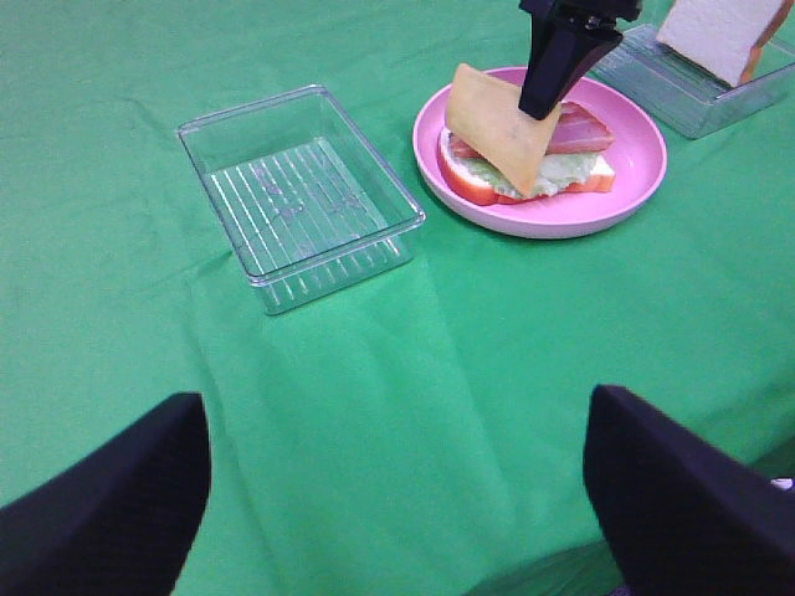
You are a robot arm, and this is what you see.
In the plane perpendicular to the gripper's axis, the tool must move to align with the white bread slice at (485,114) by 3.0 inches right and 0.6 inches up.
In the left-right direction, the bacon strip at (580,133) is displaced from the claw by 6.4 inches right.
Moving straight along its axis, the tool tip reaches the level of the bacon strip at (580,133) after 16.5 inches.
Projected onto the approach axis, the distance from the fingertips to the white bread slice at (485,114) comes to 15.5 inches.
